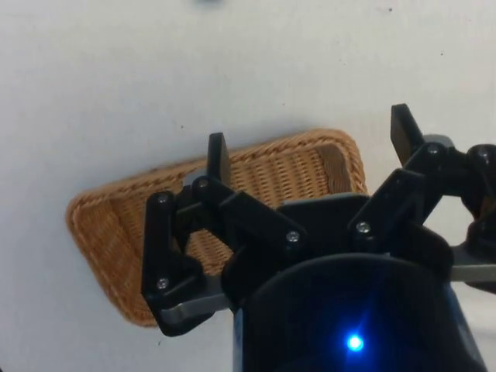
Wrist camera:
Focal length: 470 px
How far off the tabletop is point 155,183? Around 6cm
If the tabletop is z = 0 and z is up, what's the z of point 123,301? Around 6cm
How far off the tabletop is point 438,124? Around 0cm
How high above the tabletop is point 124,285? Around 5cm
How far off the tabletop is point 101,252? Around 5cm
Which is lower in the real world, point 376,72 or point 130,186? Point 376,72
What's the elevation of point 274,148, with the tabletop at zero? Around 6cm
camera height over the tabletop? Around 47cm
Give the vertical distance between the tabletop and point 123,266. Around 4cm
